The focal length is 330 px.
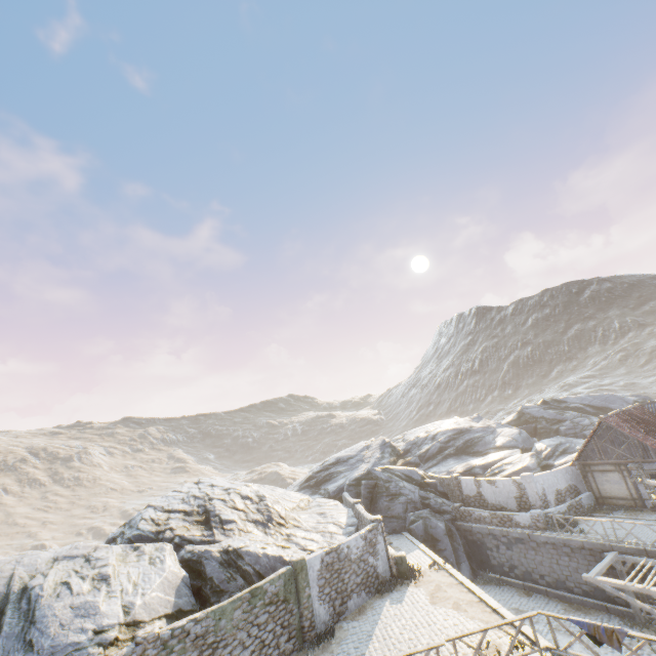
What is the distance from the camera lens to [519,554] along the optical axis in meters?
21.7

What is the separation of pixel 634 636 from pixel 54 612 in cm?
1895

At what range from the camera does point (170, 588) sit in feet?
47.0

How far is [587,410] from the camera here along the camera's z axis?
39375 mm

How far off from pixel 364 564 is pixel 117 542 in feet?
48.5

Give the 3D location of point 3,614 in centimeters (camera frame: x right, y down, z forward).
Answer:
(-1192, 1053, 1205)

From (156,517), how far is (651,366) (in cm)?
9246

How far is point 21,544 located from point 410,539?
3584 inches

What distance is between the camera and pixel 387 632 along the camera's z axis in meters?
13.9

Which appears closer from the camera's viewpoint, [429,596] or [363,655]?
[363,655]

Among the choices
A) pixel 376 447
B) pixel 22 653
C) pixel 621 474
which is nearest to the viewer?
pixel 22 653

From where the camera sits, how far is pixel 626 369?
240 feet

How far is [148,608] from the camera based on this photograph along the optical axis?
12875 mm

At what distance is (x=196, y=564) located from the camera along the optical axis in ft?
54.0

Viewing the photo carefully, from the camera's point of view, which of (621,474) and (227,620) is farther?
(621,474)

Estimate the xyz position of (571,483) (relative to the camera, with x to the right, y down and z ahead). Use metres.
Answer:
(17.57, 11.21, 23.67)

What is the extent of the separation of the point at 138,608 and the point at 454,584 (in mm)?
14504

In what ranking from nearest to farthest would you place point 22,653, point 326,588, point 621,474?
point 22,653 < point 326,588 < point 621,474

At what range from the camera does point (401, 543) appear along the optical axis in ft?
77.7

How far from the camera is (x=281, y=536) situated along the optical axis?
2138cm

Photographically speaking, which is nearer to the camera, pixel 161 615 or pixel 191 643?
pixel 191 643

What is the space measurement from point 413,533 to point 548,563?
865 centimetres

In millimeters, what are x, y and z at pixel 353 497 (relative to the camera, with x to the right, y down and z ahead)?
(2306, 15580, 30125)
